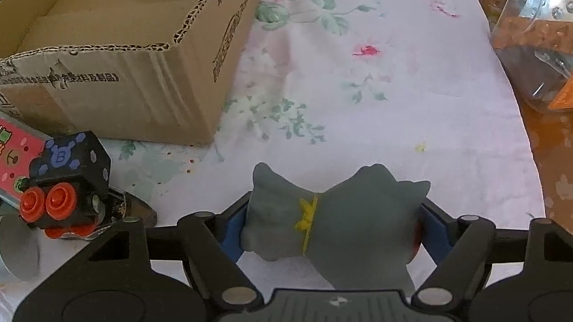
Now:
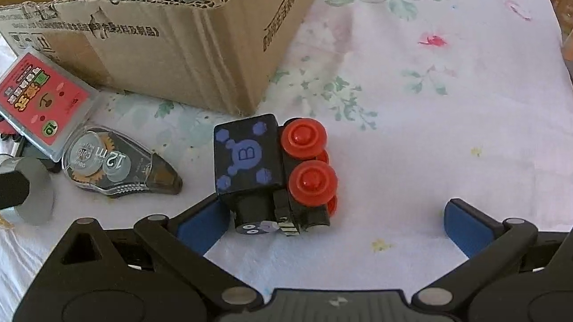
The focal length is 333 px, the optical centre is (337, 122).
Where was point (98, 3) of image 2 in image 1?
[57, 56]
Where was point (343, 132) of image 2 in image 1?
[295, 148]
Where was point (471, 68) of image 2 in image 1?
[405, 71]
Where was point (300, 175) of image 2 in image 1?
moved
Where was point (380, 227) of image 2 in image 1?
hidden
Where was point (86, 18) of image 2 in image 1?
[45, 71]
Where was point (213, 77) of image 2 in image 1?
[171, 115]
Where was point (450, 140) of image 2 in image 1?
[394, 140]
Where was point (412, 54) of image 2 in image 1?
[349, 66]
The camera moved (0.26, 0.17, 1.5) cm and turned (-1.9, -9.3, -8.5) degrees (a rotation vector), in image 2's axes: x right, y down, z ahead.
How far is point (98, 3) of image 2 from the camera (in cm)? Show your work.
Same point in image 1: (57, 56)
Lens distortion: too large to triangulate
Depth ~ 11.7 cm
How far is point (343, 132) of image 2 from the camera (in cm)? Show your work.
Same point in image 1: (295, 148)
Lens distortion: small
With the camera's turn undone = (295, 148) rotated by (1.9, 9.3, 8.5) degrees = (347, 134)
Shift in x = 347 - 343 = 4 px, too small to triangulate
Depth ~ 17.5 cm
